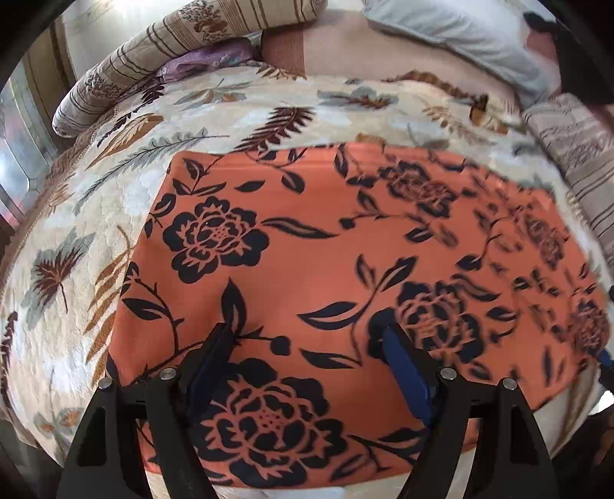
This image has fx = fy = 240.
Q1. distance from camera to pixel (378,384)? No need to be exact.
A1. Roughly 10 cm.

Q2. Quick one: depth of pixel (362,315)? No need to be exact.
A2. It's roughly 12 cm from the lens.

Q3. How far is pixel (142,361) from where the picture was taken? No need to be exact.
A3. I'd say 9 cm.

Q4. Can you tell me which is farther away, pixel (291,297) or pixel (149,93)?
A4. I think pixel (149,93).

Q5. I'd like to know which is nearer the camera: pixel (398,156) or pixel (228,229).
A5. Pixel (228,229), it seems.

